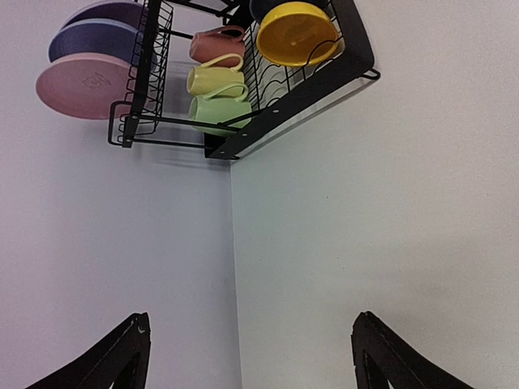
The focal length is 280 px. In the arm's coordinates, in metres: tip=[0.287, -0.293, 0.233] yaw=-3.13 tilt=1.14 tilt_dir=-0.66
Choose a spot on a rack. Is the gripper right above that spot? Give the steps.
Rack: pixel (300, 84)
Going straight down, the gripper lands at: (459, 264)
Gap right in the picture ≈ -0.132 m
Gap up in the picture ≈ 0.209 m
Picture right, in the arm's axes = (cos(yaw), sin(yaw)) = (cos(-3.13), sin(-3.13)) = (-1.000, -0.012)
Picture up, in the arm's axes = (-sin(yaw), cos(yaw)) = (0.012, -1.000)
Move = gap right × picture right + gap up × picture up = -0.132 × (-1.000, -0.012) + 0.209 × (0.012, -1.000) = (0.135, -0.207) m
Goal = tip + move = (0.287, -0.293) + (0.135, -0.207) = (0.422, -0.500) m
Distance to move = √(0.135² + (-0.207)²) = 0.247 m
Lined up (within 0.02 m)? 0.247 ≥ 0.02, so no
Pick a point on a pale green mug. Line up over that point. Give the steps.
Pale green mug: pixel (209, 109)
Going straight down, the gripper lands at: (459, 264)
Gap right in the picture ≈ -0.330 m
Gap up in the picture ≈ 0.250 m
Picture right, in the arm's axes = (cos(yaw), sin(yaw)) = (cos(-3.13), sin(-3.13)) = (-1.000, -0.012)
Picture up, in the arm's axes = (-sin(yaw), cos(yaw)) = (0.012, -1.000)
Move = gap right × picture right + gap up × picture up = -0.330 × (-1.000, -0.012) + 0.250 × (0.012, -1.000) = (0.333, -0.246) m
Goal = tip + move = (0.287, -0.293) + (0.333, -0.246) = (0.620, -0.539) m
Distance to move = √(0.333² + (-0.246)²) = 0.414 m
Already lined up (within 0.02 m)? 0.414 ≥ 0.02, so no
